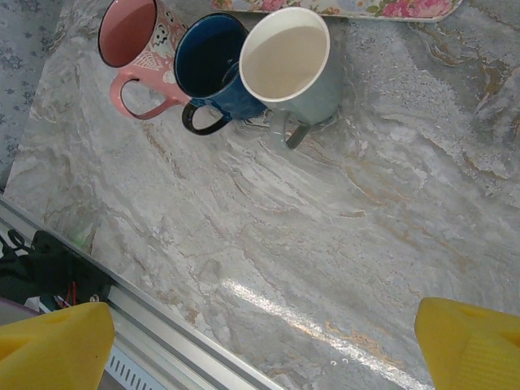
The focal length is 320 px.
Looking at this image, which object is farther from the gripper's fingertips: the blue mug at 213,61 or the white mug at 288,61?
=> the blue mug
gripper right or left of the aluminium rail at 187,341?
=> right
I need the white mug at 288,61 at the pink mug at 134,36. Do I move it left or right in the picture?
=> left
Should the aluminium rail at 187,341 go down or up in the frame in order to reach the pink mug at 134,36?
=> up
